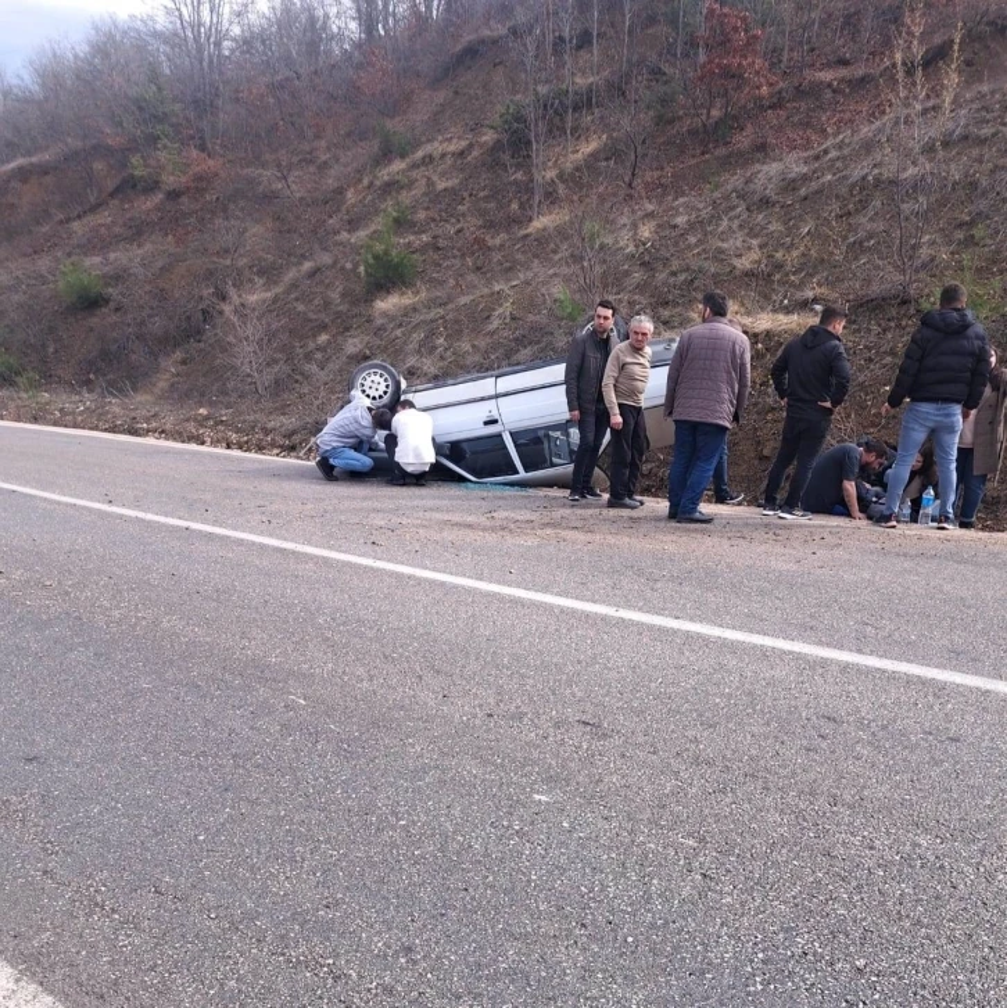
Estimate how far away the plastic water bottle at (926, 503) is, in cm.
841.4
